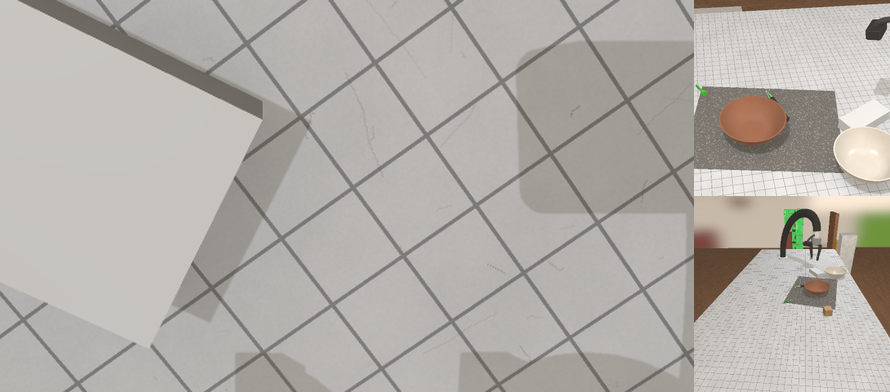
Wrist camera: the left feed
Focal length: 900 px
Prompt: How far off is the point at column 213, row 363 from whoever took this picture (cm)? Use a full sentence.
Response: The point at column 213, row 363 appears at a camera distance of 22.7 cm.

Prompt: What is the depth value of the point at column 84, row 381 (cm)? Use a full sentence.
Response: Measured from the camera, the point at column 84, row 381 is 22.5 cm away.

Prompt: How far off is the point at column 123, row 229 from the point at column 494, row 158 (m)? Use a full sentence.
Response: A straight line from the point at column 494, row 158 to the point at column 123, row 229 would be 0.091 m long.

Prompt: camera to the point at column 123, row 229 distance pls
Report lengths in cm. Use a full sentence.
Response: The range from the camera to the point at column 123, row 229 is 18.6 cm.

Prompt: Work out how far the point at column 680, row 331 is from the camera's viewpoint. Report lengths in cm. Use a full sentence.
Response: The range from the camera to the point at column 680, row 331 is 23.7 cm.

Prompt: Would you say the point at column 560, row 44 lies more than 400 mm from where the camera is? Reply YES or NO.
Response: NO

